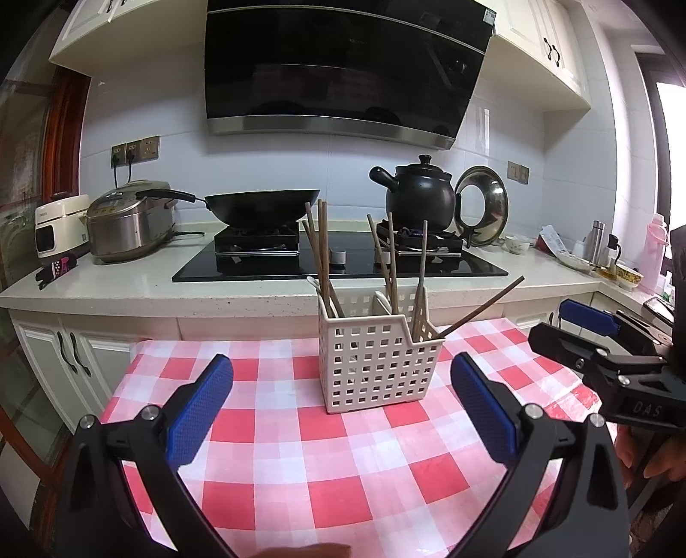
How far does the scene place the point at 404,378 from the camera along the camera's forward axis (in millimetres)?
313

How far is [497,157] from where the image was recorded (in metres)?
1.021

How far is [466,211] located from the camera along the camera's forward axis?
3.000 feet

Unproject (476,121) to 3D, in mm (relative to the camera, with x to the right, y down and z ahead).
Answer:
(620, -744, 940)

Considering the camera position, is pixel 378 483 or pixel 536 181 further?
pixel 536 181

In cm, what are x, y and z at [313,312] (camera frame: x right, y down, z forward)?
(-4.8, 5.0, 44.7)

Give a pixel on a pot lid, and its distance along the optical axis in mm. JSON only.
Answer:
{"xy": [482, 206], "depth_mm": 861}

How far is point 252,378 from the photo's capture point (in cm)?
36.8

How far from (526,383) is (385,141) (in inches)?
36.71

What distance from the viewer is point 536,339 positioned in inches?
4.97

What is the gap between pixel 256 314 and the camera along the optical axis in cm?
42.8

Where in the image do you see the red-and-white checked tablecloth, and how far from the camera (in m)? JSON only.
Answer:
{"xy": [299, 451], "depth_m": 0.256}

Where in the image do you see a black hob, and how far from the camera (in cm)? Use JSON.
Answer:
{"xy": [343, 261], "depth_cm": 55.0}

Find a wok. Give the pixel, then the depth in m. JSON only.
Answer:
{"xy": [261, 207], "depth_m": 0.554}

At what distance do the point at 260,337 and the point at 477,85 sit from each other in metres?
1.362

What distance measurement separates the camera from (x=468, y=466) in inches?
8.94

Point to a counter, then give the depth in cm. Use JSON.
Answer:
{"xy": [141, 274], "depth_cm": 47.4}

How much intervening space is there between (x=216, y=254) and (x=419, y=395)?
541 mm

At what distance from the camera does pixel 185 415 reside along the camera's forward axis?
0.214 feet

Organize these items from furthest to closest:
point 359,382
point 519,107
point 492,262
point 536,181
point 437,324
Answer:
1. point 536,181
2. point 519,107
3. point 492,262
4. point 437,324
5. point 359,382

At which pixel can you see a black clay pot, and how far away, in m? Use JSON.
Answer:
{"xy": [417, 193], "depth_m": 0.663}

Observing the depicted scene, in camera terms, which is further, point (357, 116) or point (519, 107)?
point (519, 107)

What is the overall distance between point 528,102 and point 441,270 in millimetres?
1288
